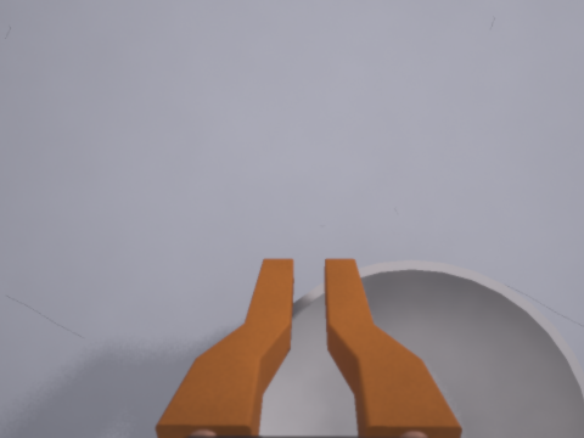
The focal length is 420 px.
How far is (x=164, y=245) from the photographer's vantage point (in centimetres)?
16.3

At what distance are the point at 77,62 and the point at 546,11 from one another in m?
0.184

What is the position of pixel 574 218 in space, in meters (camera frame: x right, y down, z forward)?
(0.108, 0.000, 0.158)

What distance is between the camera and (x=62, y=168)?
166 mm

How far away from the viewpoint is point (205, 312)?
16.1cm

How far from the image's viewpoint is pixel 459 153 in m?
0.160

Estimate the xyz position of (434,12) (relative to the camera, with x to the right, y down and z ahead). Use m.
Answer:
(0.056, -0.080, 0.163)

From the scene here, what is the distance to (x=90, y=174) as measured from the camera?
16.5cm

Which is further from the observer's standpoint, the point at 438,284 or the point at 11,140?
the point at 11,140

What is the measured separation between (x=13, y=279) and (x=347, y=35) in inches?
6.20

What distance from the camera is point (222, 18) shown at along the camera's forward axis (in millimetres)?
166

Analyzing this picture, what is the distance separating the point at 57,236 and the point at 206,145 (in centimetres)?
6.6

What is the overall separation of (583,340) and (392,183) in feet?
0.305

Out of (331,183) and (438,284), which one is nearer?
(438,284)

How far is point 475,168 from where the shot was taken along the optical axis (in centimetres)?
16.0

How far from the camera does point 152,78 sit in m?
0.166

